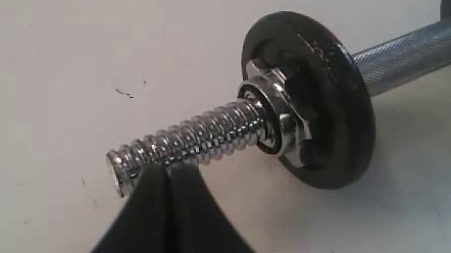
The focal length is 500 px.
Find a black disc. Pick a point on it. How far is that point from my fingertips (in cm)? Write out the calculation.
Where the fingertips would meet: pixel (168, 200), depth ≈ 12.0 cm
Black disc: pixel (287, 39), depth ≈ 21.5 cm
Forward = object depth - fingertip depth = 21.5 - 12.0 = 9.5 cm
Right of the fingertips ≈ 5.2 cm
Down from the fingertips ≈ -4.4 cm
Total distance = √(forward² + right² + down²) = √(9.5² + 5.2² + (-4.4)²) = 11.7 cm
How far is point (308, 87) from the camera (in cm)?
20.8
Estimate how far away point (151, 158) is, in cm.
19.3
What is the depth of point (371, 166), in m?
0.256
